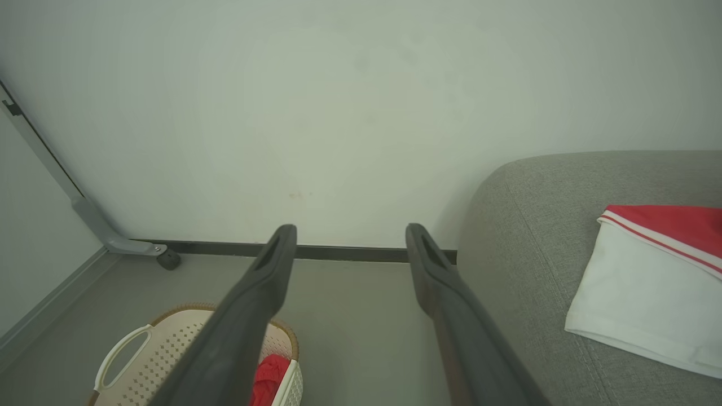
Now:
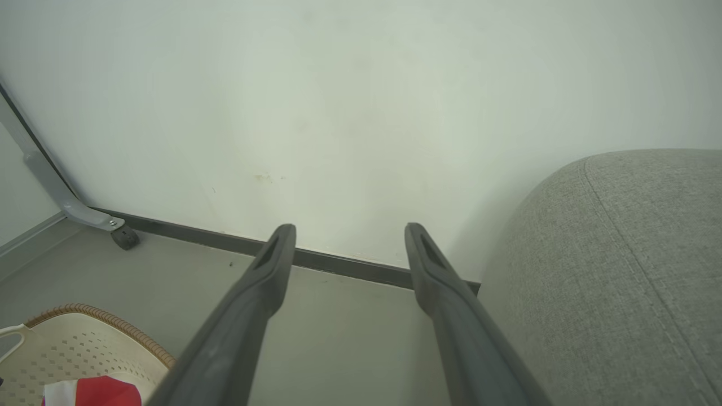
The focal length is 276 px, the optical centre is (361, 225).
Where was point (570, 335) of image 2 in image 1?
[496, 251]
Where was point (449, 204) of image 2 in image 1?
[429, 199]
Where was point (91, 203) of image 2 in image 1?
[130, 235]
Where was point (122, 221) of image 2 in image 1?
[164, 246]
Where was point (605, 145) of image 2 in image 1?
[516, 154]
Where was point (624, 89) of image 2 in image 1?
[520, 123]
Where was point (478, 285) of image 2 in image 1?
[455, 252]
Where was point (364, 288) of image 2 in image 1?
[375, 268]
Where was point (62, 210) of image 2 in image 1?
[105, 245]
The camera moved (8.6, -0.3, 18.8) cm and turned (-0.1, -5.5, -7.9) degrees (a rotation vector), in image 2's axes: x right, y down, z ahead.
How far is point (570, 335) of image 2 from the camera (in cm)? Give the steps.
Match in image 1: (496, 251)
Lens distortion: small
Corrected for the turn = (496, 251) rotated by (0.1, 5.5, 7.9) degrees = (525, 273)
Shift in y = 273 - 335 = -62 px
Pixels from centre = 273 - 225 = 48 px
Depth = (focal length * move down - pixels from centre * move ahead) / shift = (276 * (-0.3) - 48 * 18.8) / (-62) = (-82.8 - 902.4) / (-62) = -985.2 / (-62) = 15.9 cm
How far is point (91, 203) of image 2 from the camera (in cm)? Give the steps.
Match in image 1: (130, 235)
Lens distortion: too large to triangulate
Estimated depth ~ 72.6 cm
